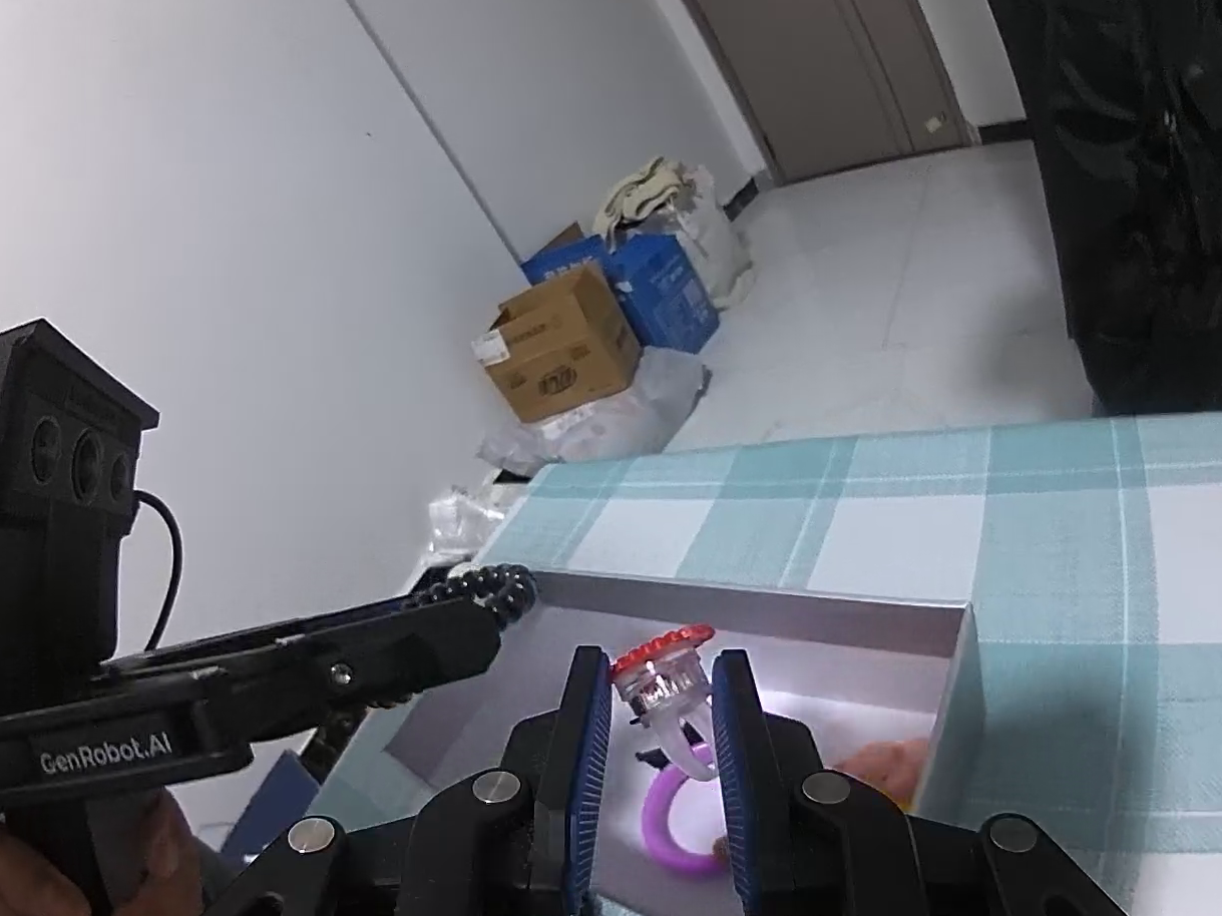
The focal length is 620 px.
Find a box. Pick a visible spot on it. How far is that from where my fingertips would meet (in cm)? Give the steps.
Where the fingertips would meet: pixel (668, 676), depth: about 12.9 cm
Box: pixel (560, 346), depth: about 114.1 cm
Forward = object depth - fingertip depth = 114.1 - 12.9 = 101.2 cm
Right of the fingertips: about -19.7 cm
Down from the fingertips: about -34.0 cm
Total distance = sqrt(forward^2 + right^2 + down^2) = sqrt(101.2^2 + (-19.7)^2 + (-34.0)^2) = 108.6 cm
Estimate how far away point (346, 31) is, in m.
0.903
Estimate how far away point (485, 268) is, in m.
1.274
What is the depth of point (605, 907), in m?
0.183
